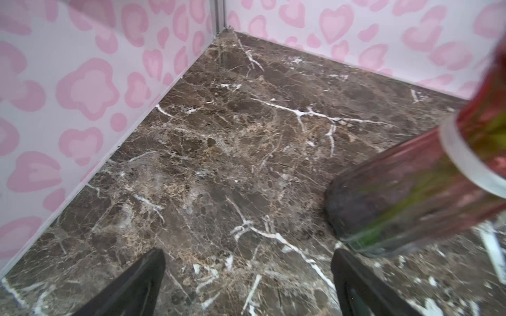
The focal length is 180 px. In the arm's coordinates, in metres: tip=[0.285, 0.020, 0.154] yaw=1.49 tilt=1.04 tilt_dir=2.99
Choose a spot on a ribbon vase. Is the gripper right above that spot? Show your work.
Ribbon vase: at (405, 191)
Where the gripper would land: (234, 268)
Offset right in the picture ~ 0.124 m
Offset up in the picture ~ 0.043 m
Picture right, in the arm's axes = (cos(yaw), sin(yaw)) = (cos(1.49), sin(1.49)) = (0.081, 0.997)
Picture up, in the arm's axes = (-sin(yaw), cos(yaw)) = (-0.997, 0.081)
Move = offset right * picture right + offset up * picture up = 0.124 * (0.081, 0.997) + 0.043 * (-0.997, 0.081) = (-0.033, 0.127) m
Goal = tip + move = (0.285, 0.020) + (-0.033, 0.127) = (0.252, 0.147) m
Distance to move = sqrt((-0.033)**2 + 0.127**2) = 0.131 m
Lined up (within 0.02 m)? 0.131 >= 0.02, so no
